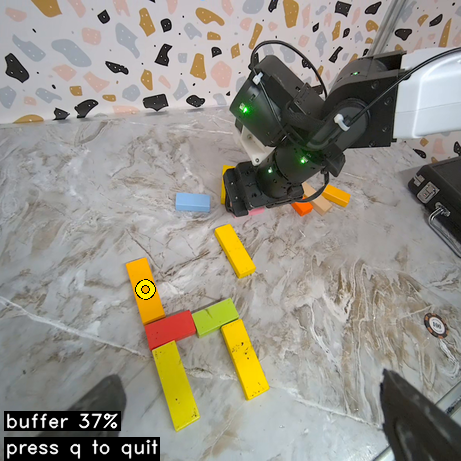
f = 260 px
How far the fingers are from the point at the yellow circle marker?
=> About 30.2 cm straight-line.
